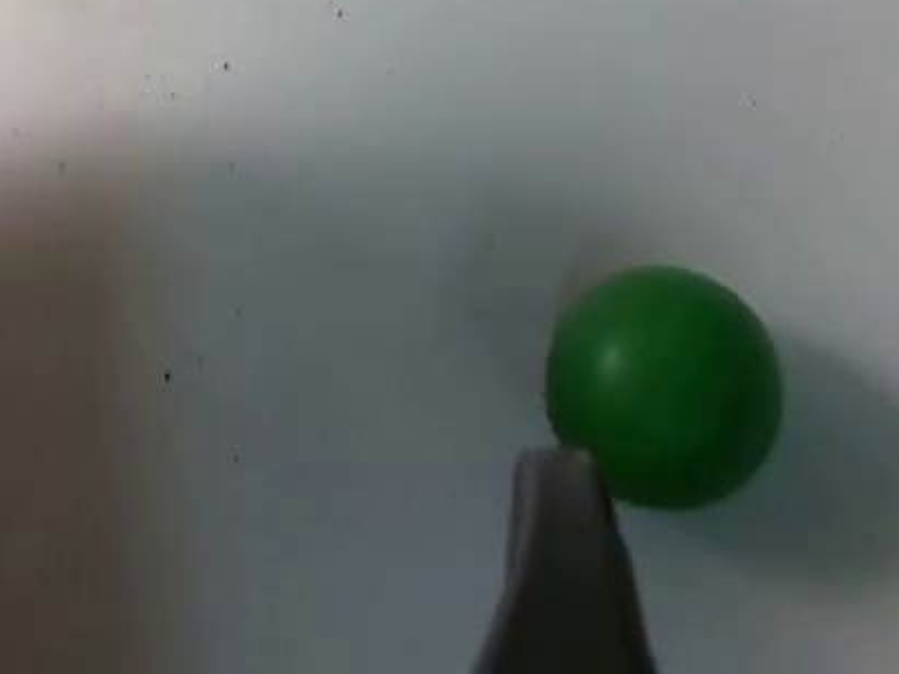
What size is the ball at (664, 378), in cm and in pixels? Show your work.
Physical span ≈ 4.5 cm
Edge pixels: (664, 267), (664, 507)
Apparent span = 507 − 267 = 240 px
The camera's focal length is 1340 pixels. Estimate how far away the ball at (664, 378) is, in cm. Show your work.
Depth = focal length × physical span ÷ apparent span = 1340 × 4.5 ÷ 240 = 25.1 cm
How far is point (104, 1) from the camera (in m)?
0.335
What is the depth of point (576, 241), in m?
0.291
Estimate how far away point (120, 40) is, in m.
0.331
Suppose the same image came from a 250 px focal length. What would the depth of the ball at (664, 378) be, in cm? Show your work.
Depth = focal length × physical span ÷ apparent span = 250 × 4.5 ÷ 240 = 4.7 cm
